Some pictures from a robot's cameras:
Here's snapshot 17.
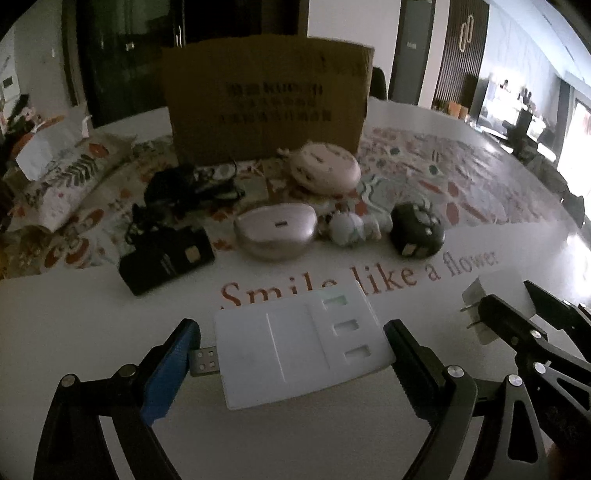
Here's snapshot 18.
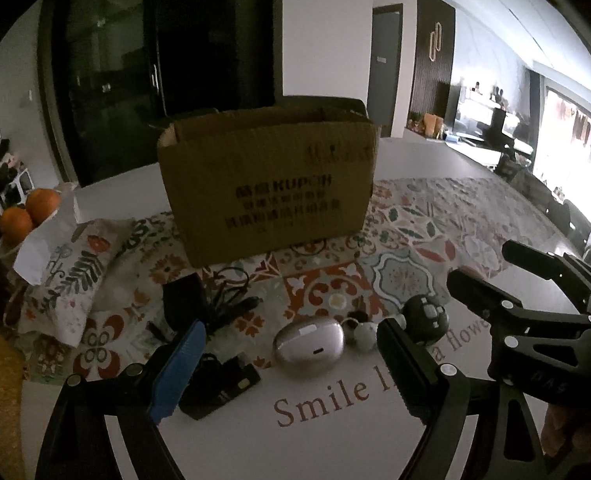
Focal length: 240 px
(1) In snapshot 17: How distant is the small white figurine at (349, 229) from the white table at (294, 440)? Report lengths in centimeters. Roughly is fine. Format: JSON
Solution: {"estimate_cm": 14}
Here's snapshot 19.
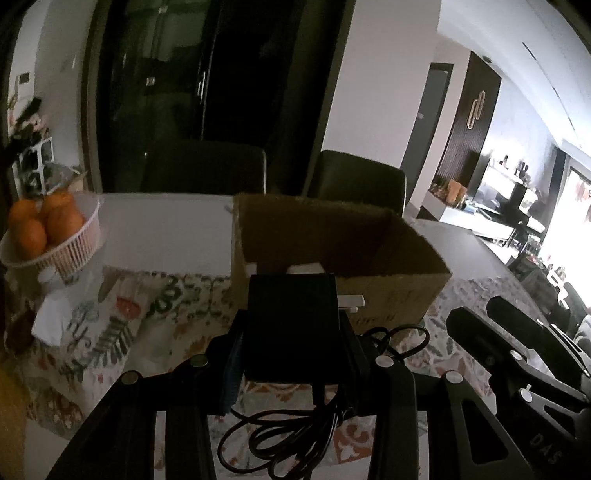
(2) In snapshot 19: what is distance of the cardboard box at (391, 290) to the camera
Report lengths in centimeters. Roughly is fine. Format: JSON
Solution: {"estimate_cm": 21}
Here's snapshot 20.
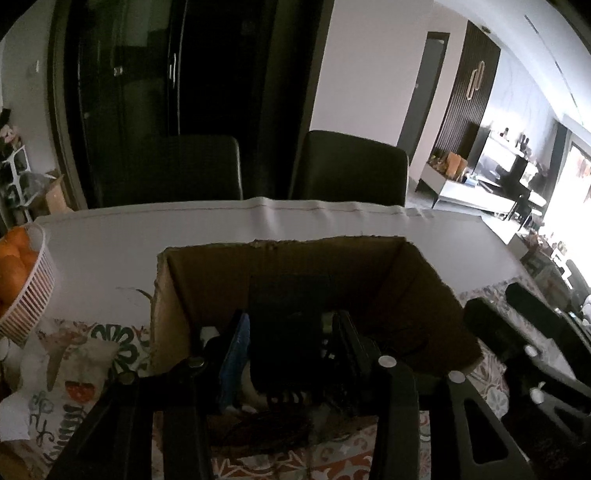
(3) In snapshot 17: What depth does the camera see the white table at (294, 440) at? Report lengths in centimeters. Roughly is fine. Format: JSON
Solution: {"estimate_cm": 9}
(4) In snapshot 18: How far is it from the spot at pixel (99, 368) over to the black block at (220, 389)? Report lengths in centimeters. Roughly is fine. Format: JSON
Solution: {"estimate_cm": 15}
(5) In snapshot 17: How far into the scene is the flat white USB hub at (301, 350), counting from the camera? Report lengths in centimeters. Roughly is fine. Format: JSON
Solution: {"estimate_cm": 9}
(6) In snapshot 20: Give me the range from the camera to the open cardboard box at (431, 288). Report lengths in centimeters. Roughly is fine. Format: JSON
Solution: {"estimate_cm": 20}
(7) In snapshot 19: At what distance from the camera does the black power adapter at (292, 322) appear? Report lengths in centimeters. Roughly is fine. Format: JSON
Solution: {"estimate_cm": 10}
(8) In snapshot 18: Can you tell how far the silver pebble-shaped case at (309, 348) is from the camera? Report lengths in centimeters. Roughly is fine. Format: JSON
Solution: {"estimate_cm": 17}
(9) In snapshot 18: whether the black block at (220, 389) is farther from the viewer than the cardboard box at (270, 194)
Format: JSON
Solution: {"estimate": false}
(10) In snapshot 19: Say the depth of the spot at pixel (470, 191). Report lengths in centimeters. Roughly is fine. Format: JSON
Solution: {"estimate_cm": 258}
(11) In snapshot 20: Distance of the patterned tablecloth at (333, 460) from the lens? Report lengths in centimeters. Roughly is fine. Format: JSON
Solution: {"estimate_cm": 17}
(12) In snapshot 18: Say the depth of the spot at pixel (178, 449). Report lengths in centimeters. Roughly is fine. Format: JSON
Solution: {"estimate_cm": 12}
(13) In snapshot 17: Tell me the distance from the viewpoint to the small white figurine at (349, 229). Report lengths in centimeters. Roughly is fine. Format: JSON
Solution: {"estimate_cm": 17}
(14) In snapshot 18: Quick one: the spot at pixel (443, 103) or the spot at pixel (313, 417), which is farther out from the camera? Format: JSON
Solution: {"estimate": "spot at pixel (443, 103)"}
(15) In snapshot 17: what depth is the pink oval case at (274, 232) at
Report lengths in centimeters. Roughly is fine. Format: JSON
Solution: {"estimate_cm": 16}
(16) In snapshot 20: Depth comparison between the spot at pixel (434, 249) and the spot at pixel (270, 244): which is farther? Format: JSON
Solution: {"estimate": "spot at pixel (434, 249)"}
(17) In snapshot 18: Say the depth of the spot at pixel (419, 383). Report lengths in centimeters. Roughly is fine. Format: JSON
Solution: {"estimate_cm": 6}
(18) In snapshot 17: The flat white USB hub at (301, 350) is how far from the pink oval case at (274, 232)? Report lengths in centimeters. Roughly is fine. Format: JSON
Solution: {"estimate_cm": 9}
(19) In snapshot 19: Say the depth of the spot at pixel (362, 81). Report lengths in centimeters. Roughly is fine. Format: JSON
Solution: {"estimate_cm": 115}
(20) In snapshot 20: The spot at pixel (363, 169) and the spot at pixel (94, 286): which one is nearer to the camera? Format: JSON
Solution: {"estimate": "spot at pixel (94, 286)"}
